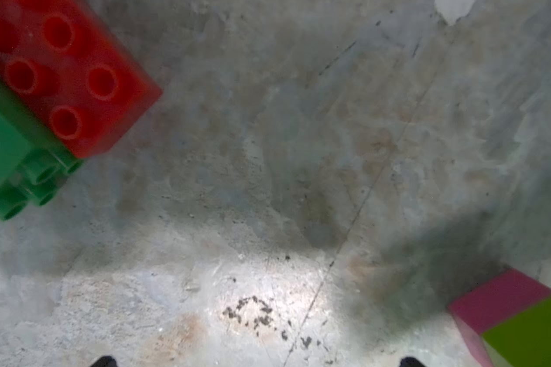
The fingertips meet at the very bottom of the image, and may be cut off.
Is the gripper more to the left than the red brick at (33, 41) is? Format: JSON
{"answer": false}
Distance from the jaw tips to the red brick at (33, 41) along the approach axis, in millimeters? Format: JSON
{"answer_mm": 34}
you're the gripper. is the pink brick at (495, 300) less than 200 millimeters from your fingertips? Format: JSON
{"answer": true}
